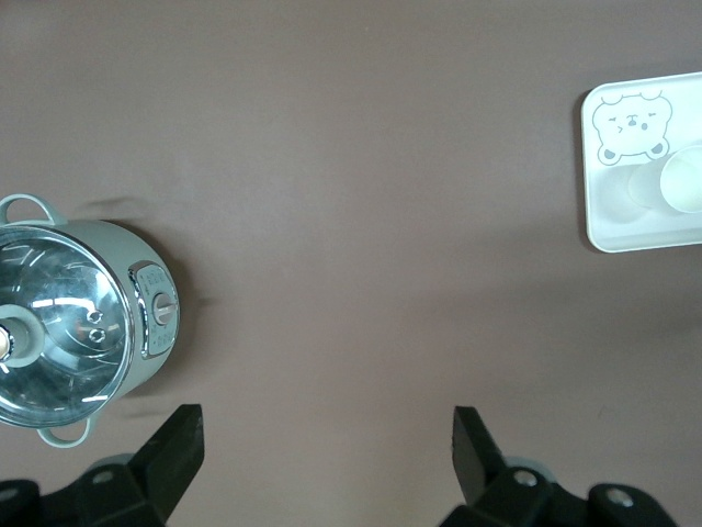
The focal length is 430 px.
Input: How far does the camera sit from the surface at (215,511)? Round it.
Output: Roughly 65 cm.
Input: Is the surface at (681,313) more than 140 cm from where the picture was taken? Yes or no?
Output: No.
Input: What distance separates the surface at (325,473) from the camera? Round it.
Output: Roughly 64 cm.
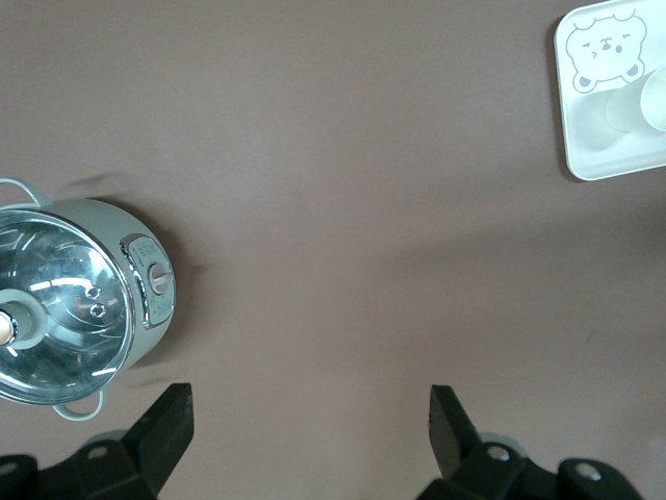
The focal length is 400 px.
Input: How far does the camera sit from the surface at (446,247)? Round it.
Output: Roughly 58 cm.
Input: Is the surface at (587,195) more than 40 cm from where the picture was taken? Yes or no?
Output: Yes.
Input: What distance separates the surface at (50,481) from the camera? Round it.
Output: Roughly 10 cm.
